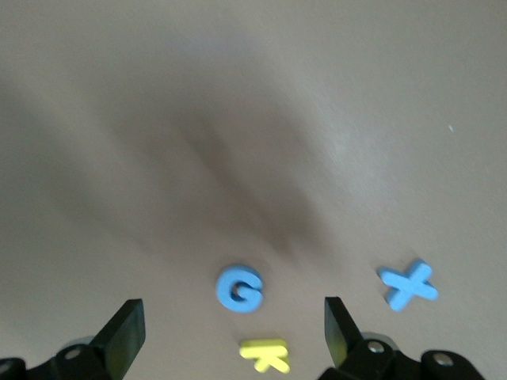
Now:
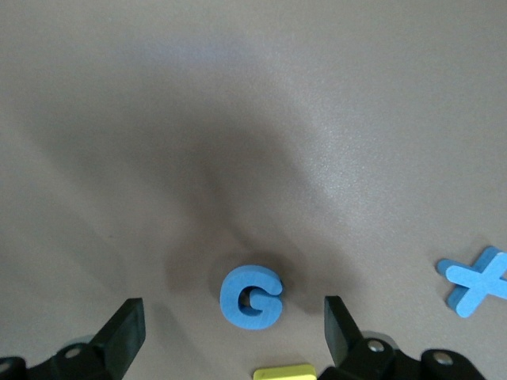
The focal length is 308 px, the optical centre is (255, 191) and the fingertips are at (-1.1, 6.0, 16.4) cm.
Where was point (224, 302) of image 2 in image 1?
[219, 291]
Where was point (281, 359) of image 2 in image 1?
[261, 334]
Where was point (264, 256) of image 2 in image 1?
[249, 259]
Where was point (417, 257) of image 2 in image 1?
[363, 264]
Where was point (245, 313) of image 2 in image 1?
[235, 300]
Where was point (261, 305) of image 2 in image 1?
[247, 295]
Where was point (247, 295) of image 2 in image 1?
[236, 287]
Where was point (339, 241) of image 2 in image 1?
[308, 248]
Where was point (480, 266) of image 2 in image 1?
[409, 273]
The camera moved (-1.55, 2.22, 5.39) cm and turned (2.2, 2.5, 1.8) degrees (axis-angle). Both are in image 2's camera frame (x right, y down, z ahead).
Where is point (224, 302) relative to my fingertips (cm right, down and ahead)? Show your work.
Same point in image 1: (219, 291)
Lens distortion: small
Without the rotation = (219, 291) rotated by (-2.2, -2.5, -1.8) degrees = (208, 306)
Shift in x = 208 − 224 = -16 px
Pixels from centre = 208 − 255 = -47 px
Depth = (focal length × move right − pixels from centre × move ahead) / shift = (308 × (-1.55) − (-47) × 5.39) / (-16) = (-477.4 − (-253.33)) / (-16) = -224.07 / (-16) = 14.0 cm
Right of the camera = (x − centre x) × depth / focal length = (224 − 255) × 14.0 / 308 = -1.4 cm
Down from the camera = (y − centre y) × depth / focal length = (302 − 191) × 14.0 / 308 = 5.0 cm
Offset = (right, down, depth) − fingertips = (-1.4, 5.0, 14.0) − (-1.1, 6.0, 16.4) = (-0.3, -1.0, -2.4) cm
If I closed now, would that point be between the fingertips? maybe
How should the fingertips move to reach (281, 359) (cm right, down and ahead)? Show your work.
Same point in image 1: (261, 334)
Lens distortion: small
Without the rotation = (261, 334) rotated by (-2.2, -2.5, -1.8) degrees = (252, 349)
Shift in x = 252 − 281 = -29 px
Pixels from centre = 252 − 255 = -3 px
Depth = (focal length × move right − pixels from centre × move ahead) / shift = (308 × (-1.55) − (-3) × 5.39) / (-29) = (-477.4 − (-16.17)) / (-29) = -461.23 / (-29) = 15.9 cm
Right of the camera = (x − centre x) × depth / focal length = (281 − 255) × 15.9 / 308 = 1.3 cm
Down from the camera = (y − centre y) × depth / focal length = (359 − 191) × 15.9 / 308 = 8.7 cm
Offset = (right, down, depth) − fingertips = (1.3, 8.7, 15.9) − (-1.1, 6.0, 16.4) = (2.4, 2.7, -0.5) cm
If I closed now, would that point be between the fingertips? no
